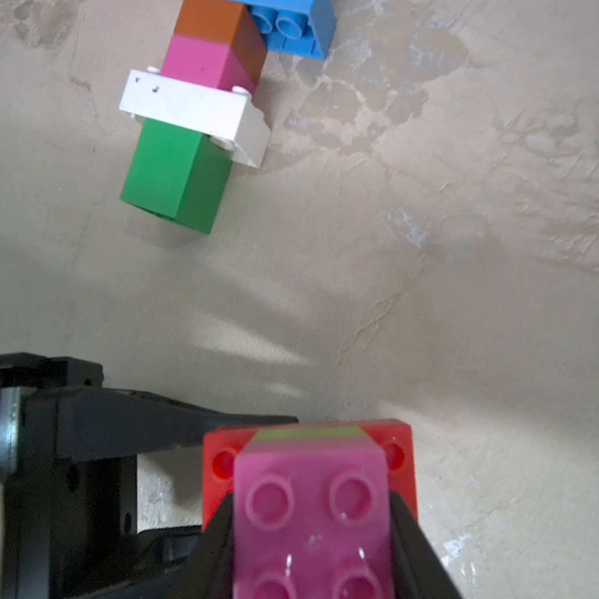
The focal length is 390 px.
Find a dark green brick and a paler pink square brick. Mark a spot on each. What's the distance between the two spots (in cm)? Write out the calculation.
Dark green brick: at (173, 176), depth ≈ 18.0 cm
Paler pink square brick: at (197, 61), depth ≈ 18.1 cm
Gap across the image ≈ 5.1 cm
Depth gap = 18.1 - 18.0 = 0.1 cm
Straight-line distance = √(gap across the image² + depth gap²) = √(5.1² + 0.1²) = 5.1 cm
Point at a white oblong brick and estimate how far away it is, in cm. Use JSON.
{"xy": [185, 104], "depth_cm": 18.1}
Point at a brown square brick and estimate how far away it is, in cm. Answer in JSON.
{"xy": [210, 20], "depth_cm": 18.1}
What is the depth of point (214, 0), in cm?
18.2
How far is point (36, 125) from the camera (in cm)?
24.4
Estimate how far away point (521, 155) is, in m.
0.176
